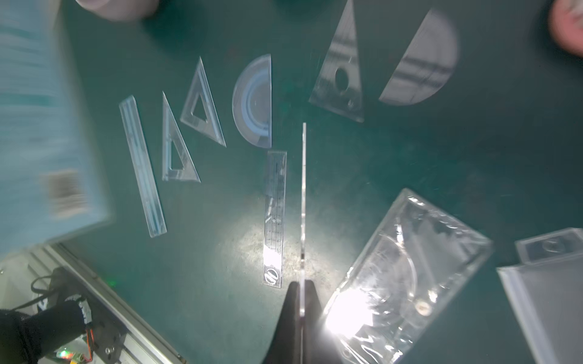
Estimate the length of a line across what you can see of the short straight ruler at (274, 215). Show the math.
Physical size ≈ 16.1 cm
Edges: (271, 285), (277, 151)
Size in pixels = √((277 − 271)² + (285 − 151)²) = 134 px
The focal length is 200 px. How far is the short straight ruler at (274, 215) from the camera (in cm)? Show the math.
Distance = focal length × physical size ÷ size in pixels = 200 × 16.1 ÷ 134 = 24.0 cm
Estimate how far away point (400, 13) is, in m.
0.22
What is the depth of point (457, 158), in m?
0.20
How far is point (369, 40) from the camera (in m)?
0.23
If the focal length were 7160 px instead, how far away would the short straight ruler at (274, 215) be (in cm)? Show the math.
Distance = focal length × physical size ÷ size in pixels = 7160 × 16.1 ÷ 134 = 860.3 cm
